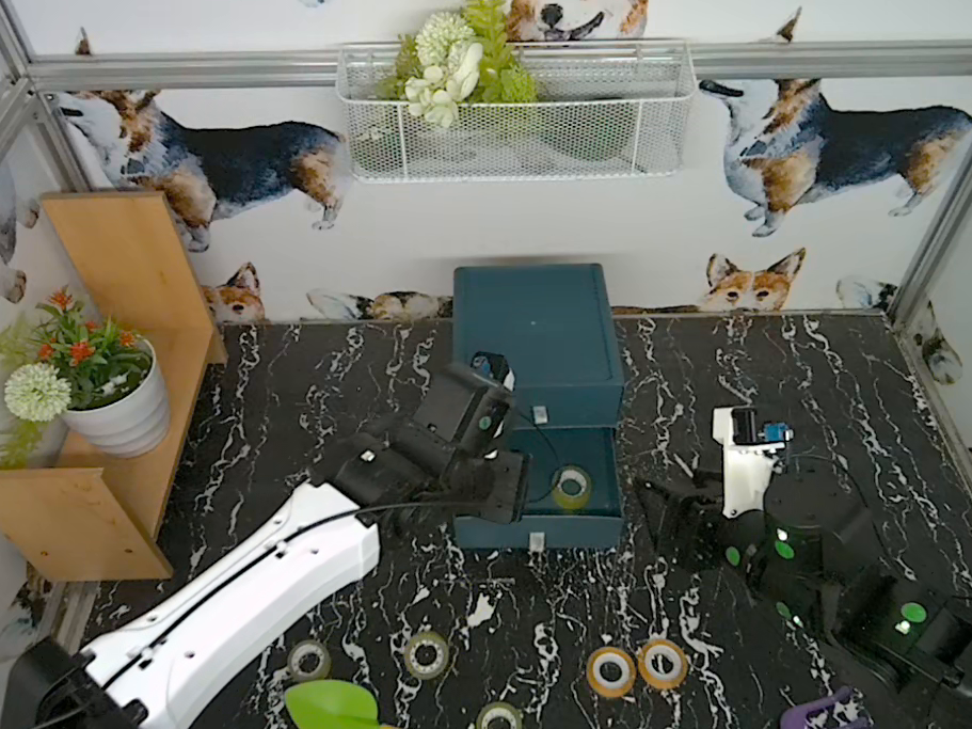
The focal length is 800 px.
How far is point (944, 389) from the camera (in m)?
1.199
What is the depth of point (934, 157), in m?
1.074
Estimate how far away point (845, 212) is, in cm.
114.1
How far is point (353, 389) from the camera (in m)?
1.162
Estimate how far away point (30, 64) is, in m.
0.926
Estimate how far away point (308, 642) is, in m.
0.912
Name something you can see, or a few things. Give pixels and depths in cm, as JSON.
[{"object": "yellow-green tape roll", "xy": [309, 661], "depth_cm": 89.9}, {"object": "white potted flower plant", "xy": [63, 368], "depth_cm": 88.8}, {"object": "wooden corner shelf", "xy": [94, 513], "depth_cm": 83.9}, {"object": "green toy shovel", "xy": [340, 715], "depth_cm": 84.6}, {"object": "green fern white flowers", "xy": [451, 60], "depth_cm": 80.6}]
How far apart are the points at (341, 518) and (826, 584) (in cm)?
33.9
